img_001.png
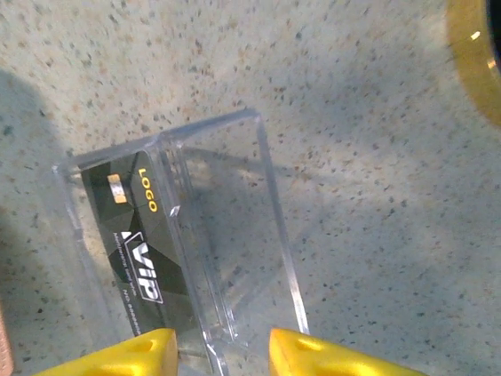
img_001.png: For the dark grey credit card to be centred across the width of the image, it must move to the right.
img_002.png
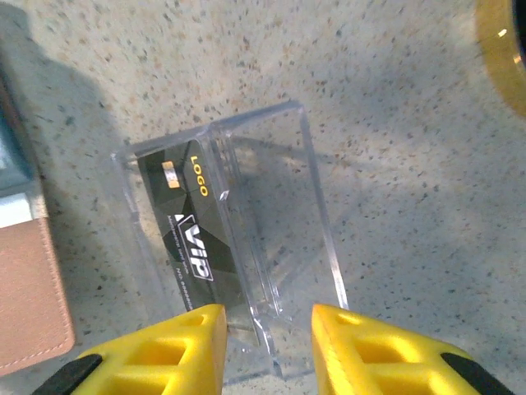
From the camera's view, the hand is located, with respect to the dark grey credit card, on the right.
